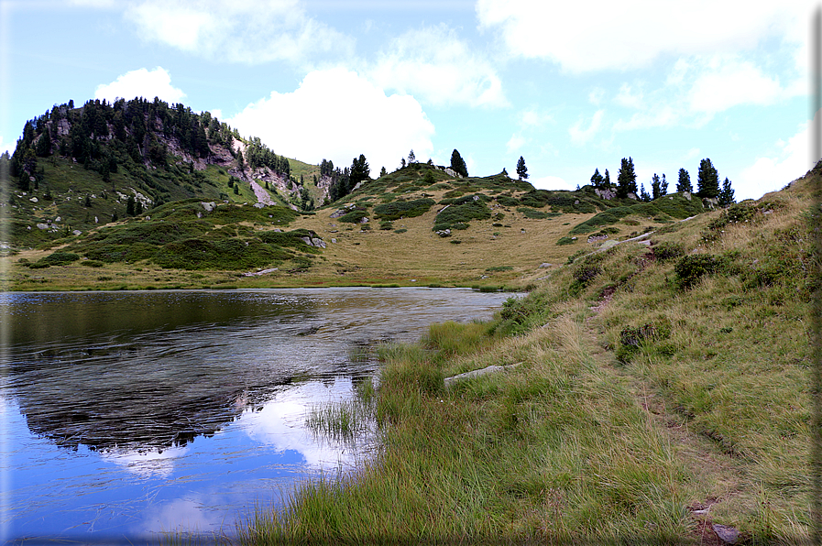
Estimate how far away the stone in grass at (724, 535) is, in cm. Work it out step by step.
Endpoints: (712, 528), (739, 534)
Actual size ≈ 26.2 cm
Apparent size = sqrt((739 - 712)^2 + (534 - 528)^2) = 28 px
Focal length ≈ 400 px
Distance = focal length * actual size / apparent size = 400 * 26.2 / 28 = 374.3 cm
